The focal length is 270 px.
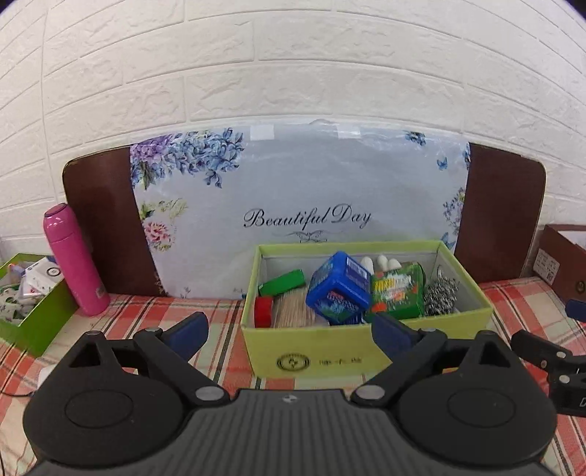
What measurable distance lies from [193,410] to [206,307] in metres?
0.371

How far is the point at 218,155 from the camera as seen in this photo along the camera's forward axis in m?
0.323

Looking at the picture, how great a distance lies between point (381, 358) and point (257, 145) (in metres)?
0.290

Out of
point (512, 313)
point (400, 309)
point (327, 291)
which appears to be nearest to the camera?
point (400, 309)

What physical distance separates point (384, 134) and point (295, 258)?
0.690 ft

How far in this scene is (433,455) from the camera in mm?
36

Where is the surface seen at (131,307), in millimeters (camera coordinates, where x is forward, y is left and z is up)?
(400, 268, -100)

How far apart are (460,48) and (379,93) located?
16.5 cm

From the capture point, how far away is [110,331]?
344mm

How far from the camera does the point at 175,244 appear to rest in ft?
1.248

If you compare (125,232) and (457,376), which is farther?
(125,232)

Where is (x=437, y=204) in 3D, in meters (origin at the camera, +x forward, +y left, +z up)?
(0.351, -0.215, 0.063)

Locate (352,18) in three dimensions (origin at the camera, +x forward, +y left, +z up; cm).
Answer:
(25.3, -8.3, 29.9)

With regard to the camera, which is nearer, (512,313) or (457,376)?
(457,376)

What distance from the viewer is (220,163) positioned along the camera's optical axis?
1.072 feet

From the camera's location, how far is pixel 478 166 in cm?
32.3

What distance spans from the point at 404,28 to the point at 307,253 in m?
0.357

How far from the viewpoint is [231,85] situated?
302 mm

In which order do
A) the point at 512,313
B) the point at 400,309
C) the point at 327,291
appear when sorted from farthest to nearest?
the point at 512,313, the point at 327,291, the point at 400,309

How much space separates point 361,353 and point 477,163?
31.9 cm

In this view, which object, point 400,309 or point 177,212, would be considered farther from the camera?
point 177,212

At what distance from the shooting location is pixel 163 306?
402 millimetres

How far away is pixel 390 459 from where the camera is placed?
37mm
